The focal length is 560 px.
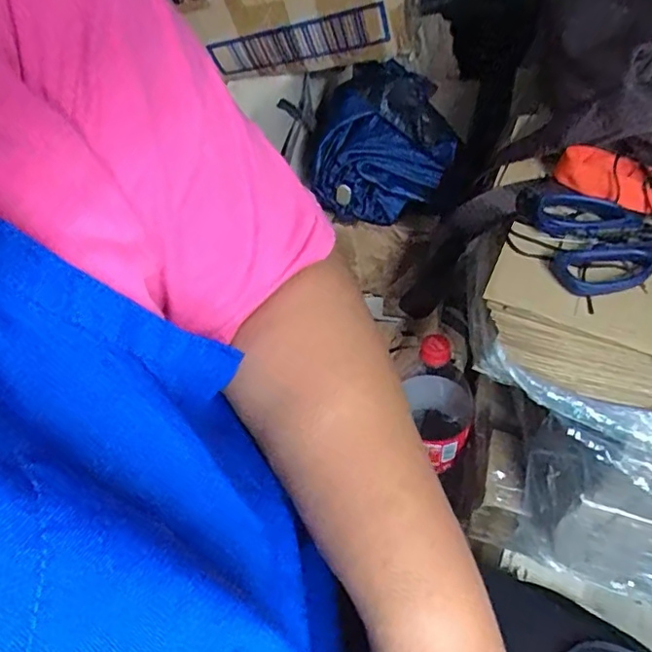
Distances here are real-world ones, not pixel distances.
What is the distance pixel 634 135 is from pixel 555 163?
2.62 inches

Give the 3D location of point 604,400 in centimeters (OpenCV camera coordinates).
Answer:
(19.2, 5.1, 38.7)

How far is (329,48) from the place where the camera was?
499 mm

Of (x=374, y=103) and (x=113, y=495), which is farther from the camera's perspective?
(x=374, y=103)

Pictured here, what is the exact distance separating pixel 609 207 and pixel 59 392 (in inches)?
15.73

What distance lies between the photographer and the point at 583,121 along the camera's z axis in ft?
1.40

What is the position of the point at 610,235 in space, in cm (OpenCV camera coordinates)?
(20.7, -6.6, 40.9)

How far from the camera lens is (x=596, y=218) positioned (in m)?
0.42

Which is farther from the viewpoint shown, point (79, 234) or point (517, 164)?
point (517, 164)

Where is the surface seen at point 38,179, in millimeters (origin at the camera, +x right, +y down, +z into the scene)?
(-83, -42, 163)

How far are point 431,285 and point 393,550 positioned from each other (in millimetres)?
423

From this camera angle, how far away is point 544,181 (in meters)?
0.45

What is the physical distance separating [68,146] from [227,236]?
78 mm

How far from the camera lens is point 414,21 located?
516 mm

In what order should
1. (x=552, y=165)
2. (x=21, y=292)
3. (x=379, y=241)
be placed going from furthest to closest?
(x=379, y=241), (x=552, y=165), (x=21, y=292)

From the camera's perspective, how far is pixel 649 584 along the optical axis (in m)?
0.48

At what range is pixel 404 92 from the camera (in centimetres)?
56.2

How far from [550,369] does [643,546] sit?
199 mm

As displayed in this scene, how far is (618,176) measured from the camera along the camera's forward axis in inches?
17.05

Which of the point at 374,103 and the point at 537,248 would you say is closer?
the point at 537,248

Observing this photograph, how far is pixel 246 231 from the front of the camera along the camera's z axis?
9.48 inches

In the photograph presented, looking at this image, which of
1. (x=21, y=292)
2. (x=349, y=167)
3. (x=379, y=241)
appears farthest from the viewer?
(x=379, y=241)

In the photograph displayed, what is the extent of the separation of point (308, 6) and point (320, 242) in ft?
0.96
